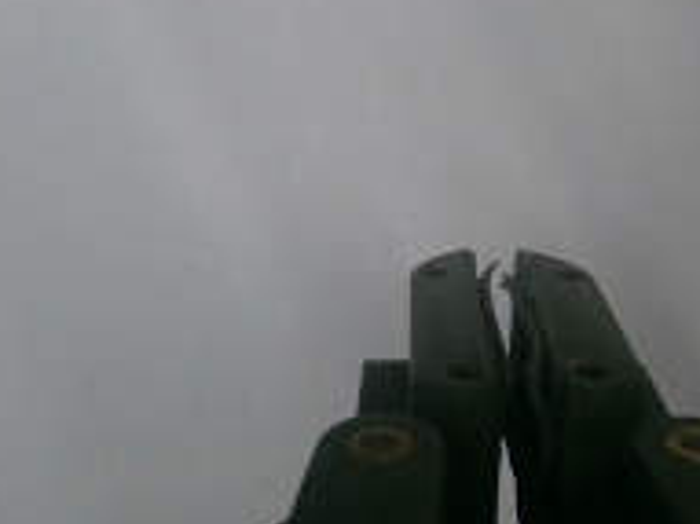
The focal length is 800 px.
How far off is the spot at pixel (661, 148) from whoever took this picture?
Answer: 13.7 cm.
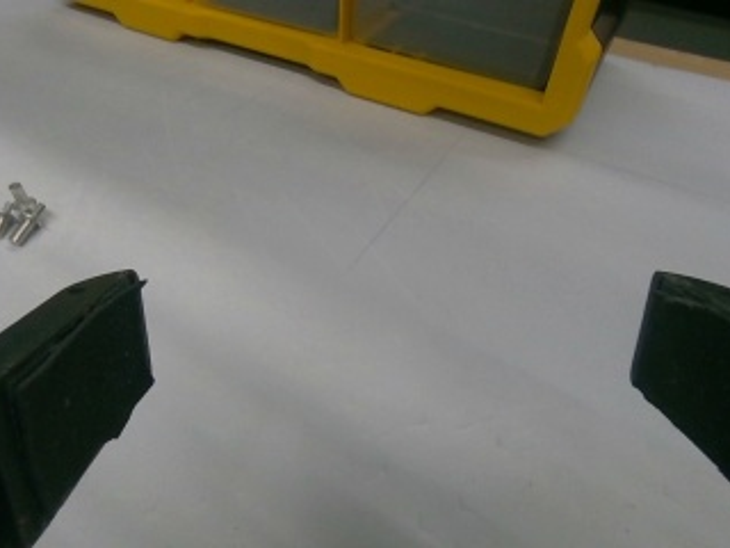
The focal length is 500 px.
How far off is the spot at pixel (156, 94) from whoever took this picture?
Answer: 28.6 cm.
